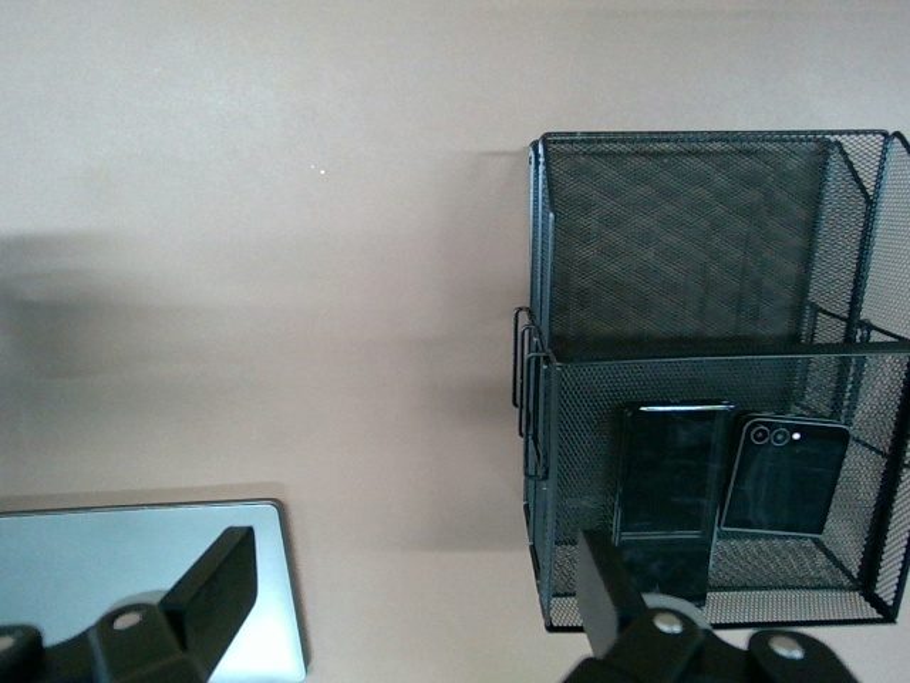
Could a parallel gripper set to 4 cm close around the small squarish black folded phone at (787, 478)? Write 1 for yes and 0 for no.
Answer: 0
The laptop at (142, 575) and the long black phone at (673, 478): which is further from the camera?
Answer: The laptop
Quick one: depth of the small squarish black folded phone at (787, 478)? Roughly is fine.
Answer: Roughly 36 cm
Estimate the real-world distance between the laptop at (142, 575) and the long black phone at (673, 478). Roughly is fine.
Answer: Roughly 51 cm
